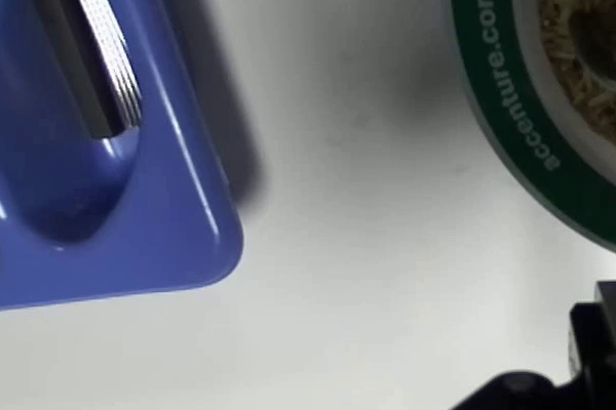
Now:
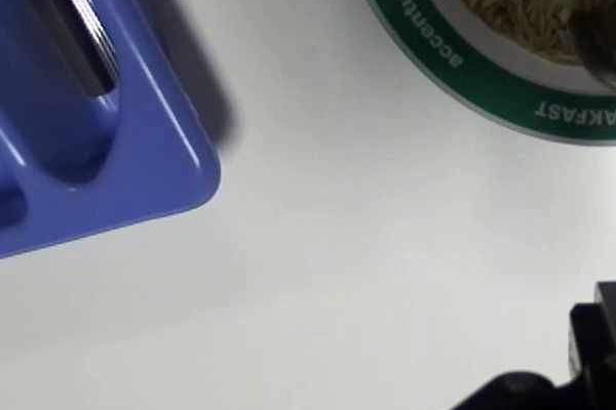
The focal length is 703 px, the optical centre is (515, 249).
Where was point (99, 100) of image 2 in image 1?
[103, 144]
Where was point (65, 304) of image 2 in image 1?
[19, 366]
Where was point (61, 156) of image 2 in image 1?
[51, 205]
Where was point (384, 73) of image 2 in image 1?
[443, 152]
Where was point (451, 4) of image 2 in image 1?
[554, 94]
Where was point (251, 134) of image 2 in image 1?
[275, 199]
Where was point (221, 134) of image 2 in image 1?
[246, 196]
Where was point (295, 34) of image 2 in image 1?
[347, 97]
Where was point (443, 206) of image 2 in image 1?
[484, 305]
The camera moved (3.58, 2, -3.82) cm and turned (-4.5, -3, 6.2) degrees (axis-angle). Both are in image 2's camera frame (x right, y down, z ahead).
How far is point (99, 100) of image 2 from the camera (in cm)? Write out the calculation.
Match in image 1: (103, 144)
Lens distortion: small
Corrected for the turn = (103, 144) rotated by (4.5, 3, -6.2) degrees = (135, 134)
Shift in x = 135 - 99 = 36 px
Pixels from centre = 135 - 515 = -380 px
Depth = (focal length × move right - pixels from centre × move ahead) / shift = (703 × 3.58 - (-380) × (-3.82)) / 36 = (2516.74 - 1451.6) / 36 = 1065.14 / 36 = 29.6 cm
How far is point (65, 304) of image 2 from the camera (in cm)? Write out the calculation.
Match in image 1: (19, 366)
Lens distortion: small
Corrected for the turn = (19, 366) rotated by (4.5, 3, -6.2) degrees = (90, 355)
Shift in y = 355 - 304 = 51 px
Pixels from centre = 355 - 249 = 106 px
Depth = (focal length × move down - pixels from centre × move ahead) / shift = (703 × 2 - 106 × (-3.82)) / 51 = (1406 - (-404.92)) / 51 = 1810.92 / 51 = 35.5 cm
